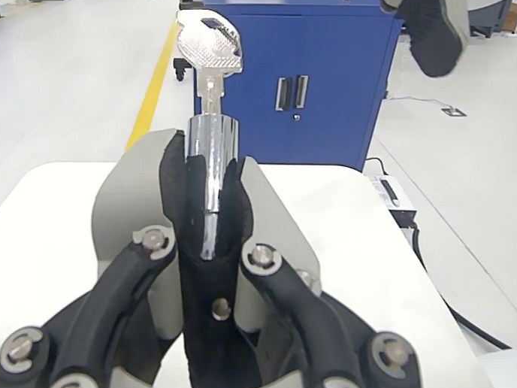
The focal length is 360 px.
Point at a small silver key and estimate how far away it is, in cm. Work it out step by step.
Pixel: (210, 43)
Edge pixels: (191, 65), (241, 46)
Apparent size = √((241 - 191)² + (65 - 46)²) = 53 px
Real size ≈ 2.1 cm
Distance from the camera = focal length · real size / apparent size = 360 · 2.1 / 53 = 14.3 cm
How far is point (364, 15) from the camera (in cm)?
102.5
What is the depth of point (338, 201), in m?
0.565
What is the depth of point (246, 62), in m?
1.084
